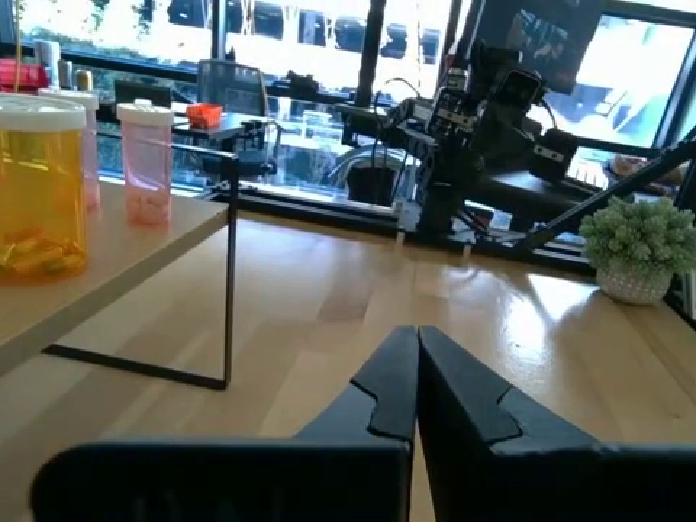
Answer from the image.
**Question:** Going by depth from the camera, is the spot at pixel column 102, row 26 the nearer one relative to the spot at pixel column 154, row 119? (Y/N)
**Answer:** N

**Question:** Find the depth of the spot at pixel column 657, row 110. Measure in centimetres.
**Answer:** 326.0 cm

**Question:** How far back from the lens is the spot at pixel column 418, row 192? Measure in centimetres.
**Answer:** 77.0 cm

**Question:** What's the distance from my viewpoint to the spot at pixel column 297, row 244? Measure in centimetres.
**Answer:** 68.9 cm

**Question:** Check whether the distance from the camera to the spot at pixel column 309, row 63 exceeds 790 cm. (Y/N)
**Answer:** N

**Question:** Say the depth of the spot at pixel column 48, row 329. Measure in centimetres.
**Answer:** 16.4 cm

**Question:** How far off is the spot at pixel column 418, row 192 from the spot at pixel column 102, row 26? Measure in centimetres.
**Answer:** 329.5 cm

